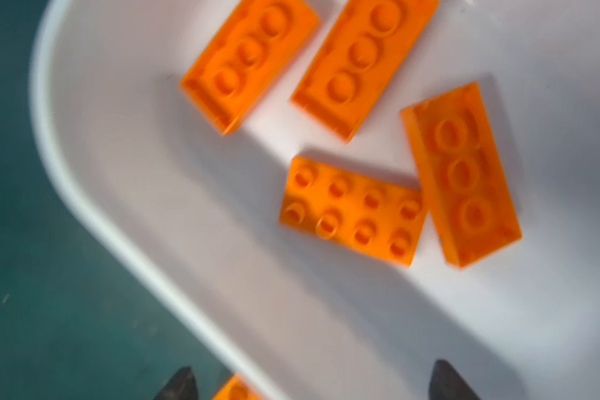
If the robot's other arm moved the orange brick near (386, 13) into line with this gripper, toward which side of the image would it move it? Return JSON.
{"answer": "left"}
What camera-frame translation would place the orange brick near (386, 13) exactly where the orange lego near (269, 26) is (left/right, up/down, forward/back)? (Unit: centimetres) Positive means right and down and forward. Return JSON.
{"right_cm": -4.8, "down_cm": 0.1, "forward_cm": 1.1}
